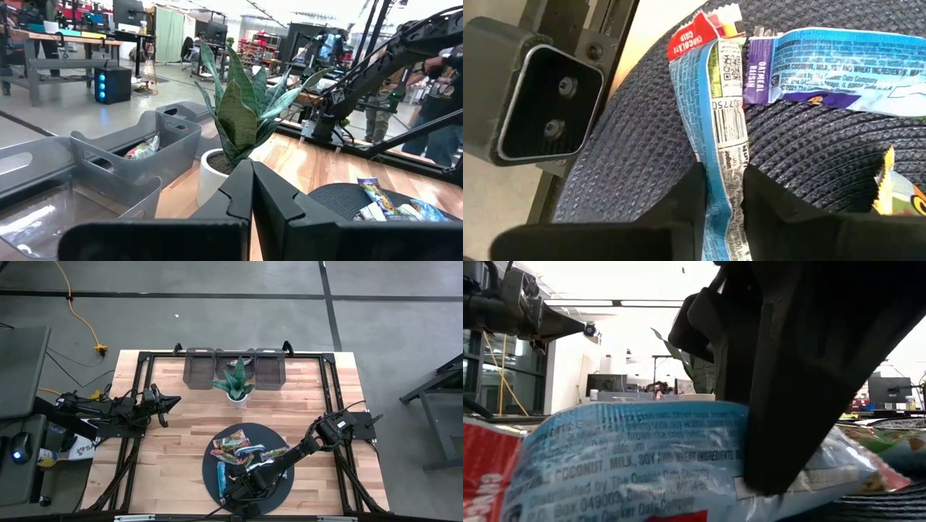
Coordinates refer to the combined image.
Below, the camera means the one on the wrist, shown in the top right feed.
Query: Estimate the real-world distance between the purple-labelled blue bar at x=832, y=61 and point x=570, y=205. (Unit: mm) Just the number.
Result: 144
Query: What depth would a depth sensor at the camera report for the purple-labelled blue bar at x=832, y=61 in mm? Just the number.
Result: 94
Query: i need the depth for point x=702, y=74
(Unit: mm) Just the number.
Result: 95
